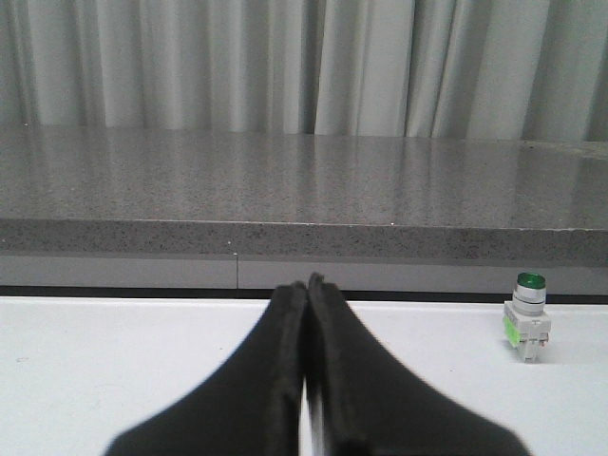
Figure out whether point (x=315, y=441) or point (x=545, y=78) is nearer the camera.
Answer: point (x=315, y=441)
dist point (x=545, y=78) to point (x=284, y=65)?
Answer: 63.0 cm
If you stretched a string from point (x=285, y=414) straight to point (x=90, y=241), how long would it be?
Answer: 50.9 cm
